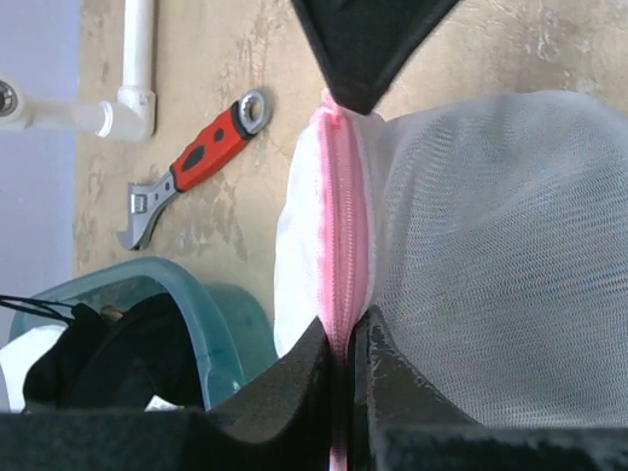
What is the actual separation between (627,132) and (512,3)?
0.457 feet

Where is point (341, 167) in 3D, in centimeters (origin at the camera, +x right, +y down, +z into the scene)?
(0.8, -1.8, 14.1)

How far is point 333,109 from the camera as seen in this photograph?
0.157 meters

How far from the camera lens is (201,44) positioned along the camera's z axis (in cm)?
47.6

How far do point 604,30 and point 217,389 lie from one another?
0.299 metres

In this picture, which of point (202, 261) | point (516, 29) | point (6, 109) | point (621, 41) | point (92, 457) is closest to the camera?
point (92, 457)

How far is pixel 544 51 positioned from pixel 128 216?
0.426 metres

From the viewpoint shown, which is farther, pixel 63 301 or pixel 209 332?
pixel 63 301

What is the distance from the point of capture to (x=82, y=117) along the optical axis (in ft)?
1.578

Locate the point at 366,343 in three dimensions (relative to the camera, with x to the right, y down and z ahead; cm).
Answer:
(1.2, 2.4, 11.5)

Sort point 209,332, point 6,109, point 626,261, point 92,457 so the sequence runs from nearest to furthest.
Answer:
point 92,457
point 626,261
point 209,332
point 6,109

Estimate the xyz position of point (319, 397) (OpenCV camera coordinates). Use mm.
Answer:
(1, 27, 86)

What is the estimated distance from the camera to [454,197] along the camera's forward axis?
0.171 meters

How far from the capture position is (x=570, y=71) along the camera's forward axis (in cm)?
25.2

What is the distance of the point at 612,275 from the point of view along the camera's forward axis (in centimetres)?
15.6

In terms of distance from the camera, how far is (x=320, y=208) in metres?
0.138

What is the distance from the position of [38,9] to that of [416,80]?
0.532 m

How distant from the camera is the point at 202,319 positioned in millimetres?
343

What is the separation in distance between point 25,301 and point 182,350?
179mm

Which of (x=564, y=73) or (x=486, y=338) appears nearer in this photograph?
(x=486, y=338)

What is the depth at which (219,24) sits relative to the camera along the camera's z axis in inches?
18.04

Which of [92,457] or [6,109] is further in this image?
[6,109]

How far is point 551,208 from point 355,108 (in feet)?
0.236
